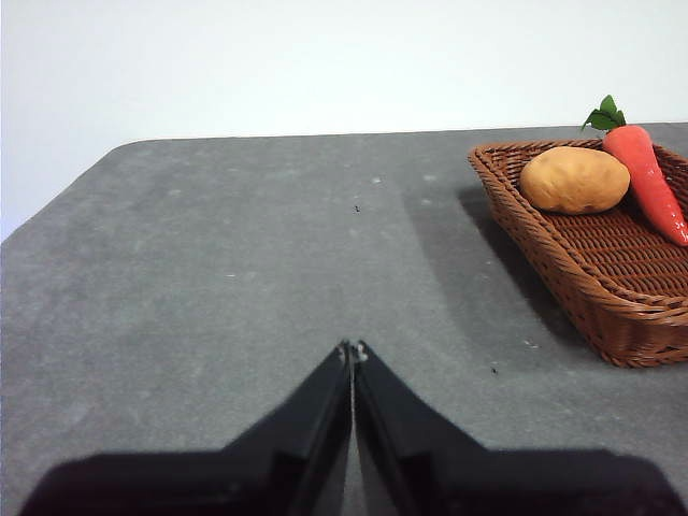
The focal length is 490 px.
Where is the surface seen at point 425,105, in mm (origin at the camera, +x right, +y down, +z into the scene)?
(111, -233, 746)

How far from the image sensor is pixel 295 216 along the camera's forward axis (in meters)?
0.506

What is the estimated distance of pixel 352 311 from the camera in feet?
1.199

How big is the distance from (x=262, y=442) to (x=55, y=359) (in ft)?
1.002

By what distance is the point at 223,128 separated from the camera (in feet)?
2.428

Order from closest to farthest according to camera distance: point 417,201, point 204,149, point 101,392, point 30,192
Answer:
point 101,392 < point 417,201 < point 204,149 < point 30,192

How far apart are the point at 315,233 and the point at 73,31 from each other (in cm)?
48.2

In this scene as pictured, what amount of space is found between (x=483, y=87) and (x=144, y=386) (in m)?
0.640

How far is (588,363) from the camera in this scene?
31.5cm

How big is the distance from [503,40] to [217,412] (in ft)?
2.147

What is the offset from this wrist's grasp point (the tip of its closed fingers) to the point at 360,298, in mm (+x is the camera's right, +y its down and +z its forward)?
(7, 4, 248)

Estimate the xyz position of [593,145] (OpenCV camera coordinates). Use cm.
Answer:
(24.8, -11.6, 50.5)

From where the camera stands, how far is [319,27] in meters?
0.681

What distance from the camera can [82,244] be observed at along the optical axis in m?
0.461

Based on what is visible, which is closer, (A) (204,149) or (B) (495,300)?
(B) (495,300)

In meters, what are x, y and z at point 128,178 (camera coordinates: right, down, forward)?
(-0.278, -0.099, 0.611)

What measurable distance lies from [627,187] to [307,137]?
0.454 m

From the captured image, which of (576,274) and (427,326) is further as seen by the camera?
(427,326)

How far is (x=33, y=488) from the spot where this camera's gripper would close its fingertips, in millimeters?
214

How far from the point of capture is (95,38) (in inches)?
26.31

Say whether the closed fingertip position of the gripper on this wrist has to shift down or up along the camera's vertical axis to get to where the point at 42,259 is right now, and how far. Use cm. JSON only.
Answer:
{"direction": "up", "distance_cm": 2.6}

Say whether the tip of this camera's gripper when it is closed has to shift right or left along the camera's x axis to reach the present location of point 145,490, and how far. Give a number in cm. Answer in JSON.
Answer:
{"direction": "left", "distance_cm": 2.2}

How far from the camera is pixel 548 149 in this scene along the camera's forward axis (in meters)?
0.479

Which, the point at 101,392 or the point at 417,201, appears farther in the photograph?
the point at 417,201

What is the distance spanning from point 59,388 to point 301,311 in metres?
0.161

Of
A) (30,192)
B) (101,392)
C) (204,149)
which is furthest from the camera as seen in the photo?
(30,192)

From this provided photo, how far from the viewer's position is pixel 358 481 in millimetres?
247
